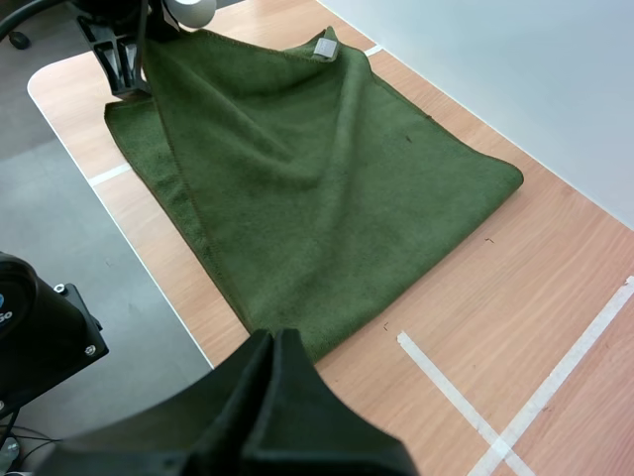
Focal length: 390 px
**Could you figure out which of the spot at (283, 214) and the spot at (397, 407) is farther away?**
spot at (283, 214)

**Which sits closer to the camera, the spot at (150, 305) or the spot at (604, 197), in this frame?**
spot at (604, 197)

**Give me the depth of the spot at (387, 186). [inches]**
17.0

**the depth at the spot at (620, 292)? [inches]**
15.4

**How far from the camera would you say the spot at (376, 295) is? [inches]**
14.1

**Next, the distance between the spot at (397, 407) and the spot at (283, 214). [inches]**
8.3

